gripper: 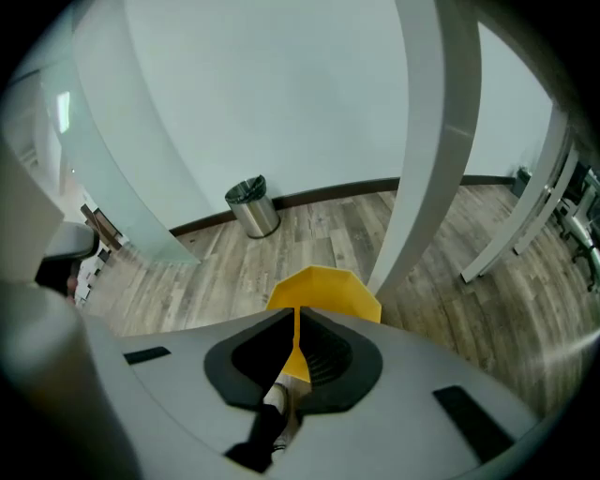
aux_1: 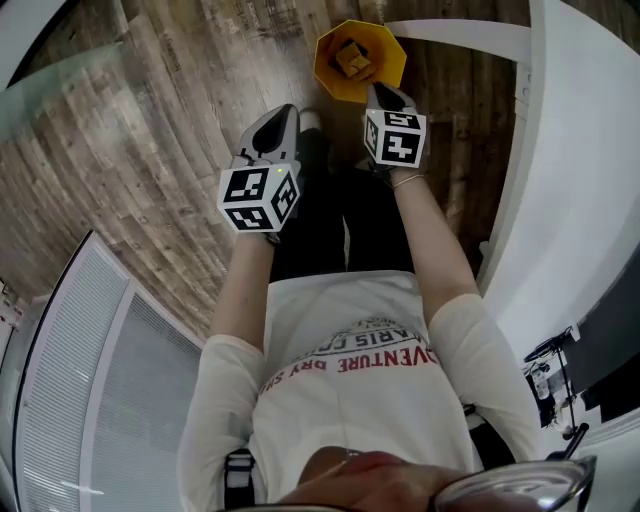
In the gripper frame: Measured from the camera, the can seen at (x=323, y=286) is 33.9 cm away.
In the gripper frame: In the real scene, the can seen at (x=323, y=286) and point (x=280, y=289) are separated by 10.9 cm, point to point.
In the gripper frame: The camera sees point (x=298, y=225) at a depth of 83.8 cm.
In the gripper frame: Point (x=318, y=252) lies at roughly 67.5 cm from the camera.
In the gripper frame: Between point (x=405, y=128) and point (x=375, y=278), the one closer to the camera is point (x=375, y=278).
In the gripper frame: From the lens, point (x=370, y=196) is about 87.4 cm away.
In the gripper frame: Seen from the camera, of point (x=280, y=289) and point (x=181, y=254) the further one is point (x=181, y=254).
